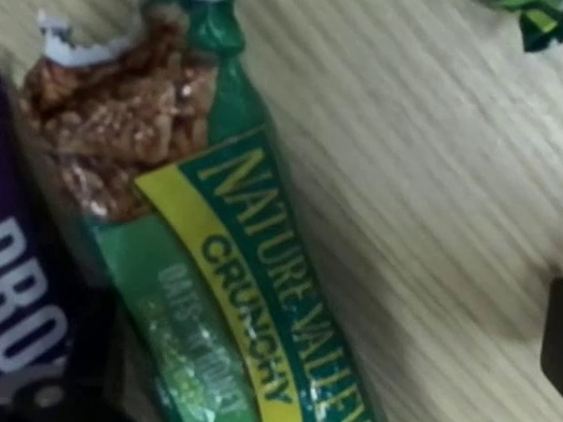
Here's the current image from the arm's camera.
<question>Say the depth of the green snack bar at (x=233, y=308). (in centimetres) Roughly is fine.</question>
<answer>14 centimetres</answer>
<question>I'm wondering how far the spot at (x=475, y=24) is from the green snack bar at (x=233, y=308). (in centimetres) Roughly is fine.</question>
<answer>7 centimetres</answer>
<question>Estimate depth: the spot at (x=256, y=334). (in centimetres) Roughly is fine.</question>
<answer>15 centimetres</answer>
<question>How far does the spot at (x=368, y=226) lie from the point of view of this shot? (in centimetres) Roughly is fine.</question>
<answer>17 centimetres</answer>
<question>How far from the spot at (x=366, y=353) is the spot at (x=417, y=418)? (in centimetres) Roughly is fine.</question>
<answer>2 centimetres</answer>
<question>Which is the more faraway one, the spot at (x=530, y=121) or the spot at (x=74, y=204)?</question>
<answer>the spot at (x=530, y=121)</answer>
